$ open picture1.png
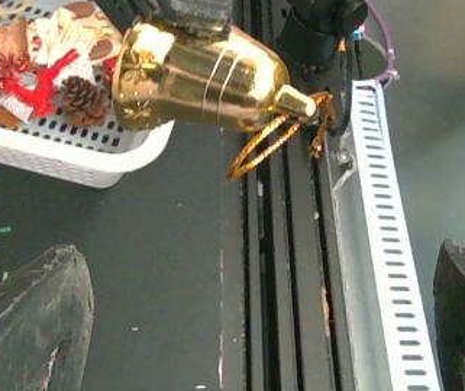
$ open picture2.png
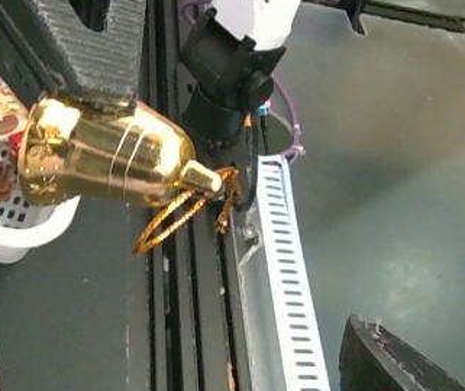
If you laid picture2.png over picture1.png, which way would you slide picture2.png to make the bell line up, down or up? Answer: Up.
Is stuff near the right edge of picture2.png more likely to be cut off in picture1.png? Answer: Yes.
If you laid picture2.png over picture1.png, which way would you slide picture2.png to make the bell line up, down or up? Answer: Up.
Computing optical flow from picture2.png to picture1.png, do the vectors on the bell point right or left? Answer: Right.
